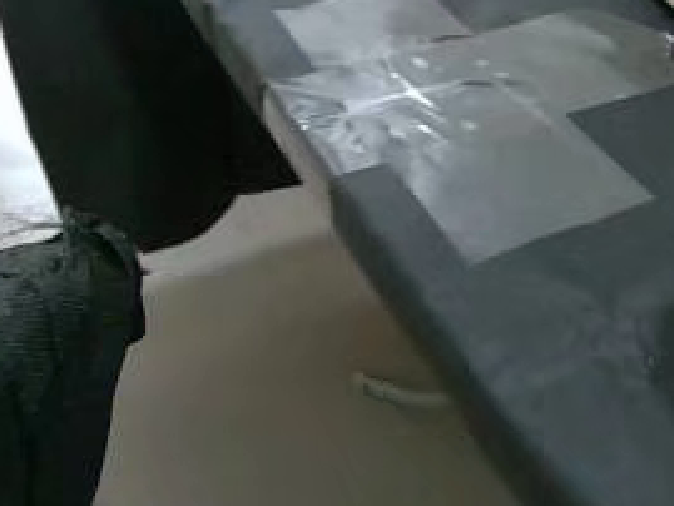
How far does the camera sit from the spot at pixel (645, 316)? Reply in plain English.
About 21.9 cm from the camera.

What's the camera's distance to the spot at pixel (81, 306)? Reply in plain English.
9.1 cm or so.

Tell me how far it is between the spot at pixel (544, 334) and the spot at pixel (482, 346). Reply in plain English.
Best guess: 1.4 cm.

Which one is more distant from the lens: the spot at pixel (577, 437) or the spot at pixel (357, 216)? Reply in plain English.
The spot at pixel (357, 216) is farther.

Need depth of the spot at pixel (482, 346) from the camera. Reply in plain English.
It's about 21.8 cm away.

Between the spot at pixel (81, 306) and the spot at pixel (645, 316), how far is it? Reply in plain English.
It comes to 15.6 cm.

